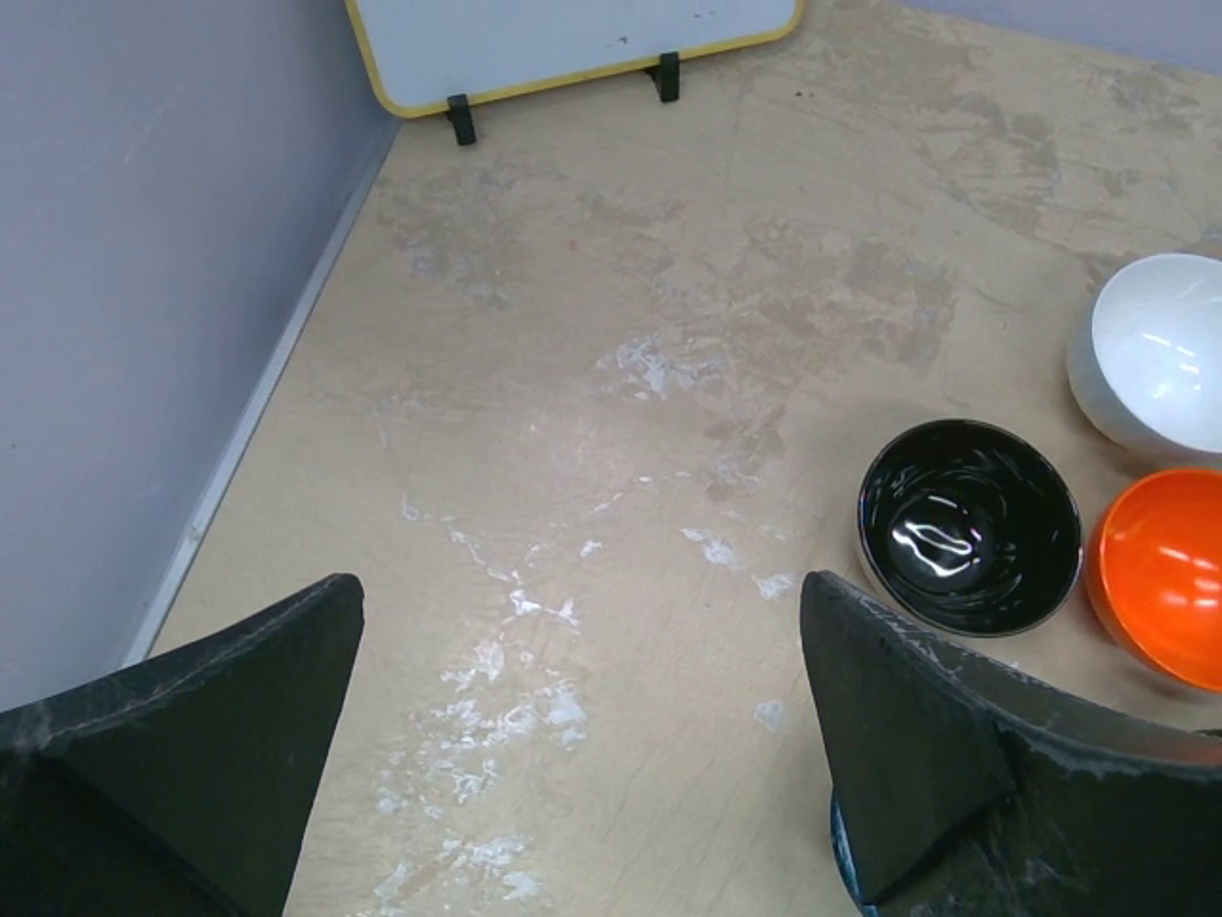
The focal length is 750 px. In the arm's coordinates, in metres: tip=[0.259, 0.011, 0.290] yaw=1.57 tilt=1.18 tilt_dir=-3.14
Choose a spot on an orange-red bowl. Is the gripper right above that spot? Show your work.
Orange-red bowl: at (1156, 545)
Spot straight below the gripper: (602, 682)
Offset right in the image: about 0.301 m
Offset up in the image: about 0.067 m
Image right, in the arm's axes = (cos(yaw), sin(yaw)) = (cos(1.57), sin(1.57)) = (0.001, 1.000)
Image up, in the arm's axes = (-sin(yaw), cos(yaw)) = (-1.000, 0.001)
Move = offset right * image right + offset up * image up = 0.301 * (0.001, 1.000) + 0.067 * (-1.000, 0.001) = (-0.067, 0.301) m
New position = tip + move = (0.259, 0.011) + (-0.067, 0.301) = (0.192, 0.312) m
Distance to move = sqrt((-0.067)^2 + 0.301^2) = 0.308 m
Lined up (within 0.02 m)? 0.308 >= 0.02, so no
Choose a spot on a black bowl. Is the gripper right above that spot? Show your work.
Black bowl: at (969, 526)
Spot straight below the gripper: (602, 682)
Offset right in the image: about 0.202 m
Offset up in the image: about 0.079 m
Image right, in the arm's axes = (cos(yaw), sin(yaw)) = (cos(1.57), sin(1.57)) = (0.001, 1.000)
Image up, in the arm's axes = (-sin(yaw), cos(yaw)) = (-1.000, 0.001)
Move = offset right * image right + offset up * image up = 0.202 * (0.001, 1.000) + 0.079 * (-1.000, 0.001) = (-0.079, 0.202) m
New position = tip + move = (0.259, 0.011) + (-0.079, 0.202) = (0.180, 0.213) m
Distance to move = sqrt((-0.079)^2 + 0.202^2) = 0.217 m
Lined up (within 0.02 m)? 0.217 >= 0.02, so no
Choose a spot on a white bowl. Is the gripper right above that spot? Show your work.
White bowl: at (1148, 344)
Spot straight below the gripper: (602, 682)
Offset right in the image: about 0.321 m
Offset up in the image: about 0.186 m
Image right, in the arm's axes = (cos(yaw), sin(yaw)) = (cos(1.57), sin(1.57)) = (0.001, 1.000)
Image up, in the arm's axes = (-sin(yaw), cos(yaw)) = (-1.000, 0.001)
Move = offset right * image right + offset up * image up = 0.321 * (0.001, 1.000) + 0.186 * (-1.000, 0.001) = (-0.186, 0.321) m
New position = tip + move = (0.259, 0.011) + (-0.186, 0.321) = (0.073, 0.332) m
Distance to move = sqrt((-0.186)^2 + 0.321^2) = 0.371 m
Lined up (within 0.02 m)? 0.371 >= 0.02, so no
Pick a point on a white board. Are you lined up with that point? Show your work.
White board: at (430, 52)
Spot straight below the gripper: (602, 682)
Offset right in the image: about -0.110 m
Offset up in the image: about 0.379 m
Image right, in the arm's axes = (cos(yaw), sin(yaw)) = (cos(1.57), sin(1.57)) = (0.001, 1.000)
Image up, in the arm's axes = (-sin(yaw), cos(yaw)) = (-1.000, 0.001)
Move = offset right * image right + offset up * image up = -0.110 * (0.001, 1.000) + 0.379 * (-1.000, 0.001) = (-0.379, -0.110) m
New position = tip + move = (0.259, 0.011) + (-0.379, -0.110) = (-0.120, -0.099) m
Distance to move = sqrt((-0.379)^2 + (-0.110)^2) = 0.395 m
Lined up (within 0.02 m)? 0.395 >= 0.02, so no
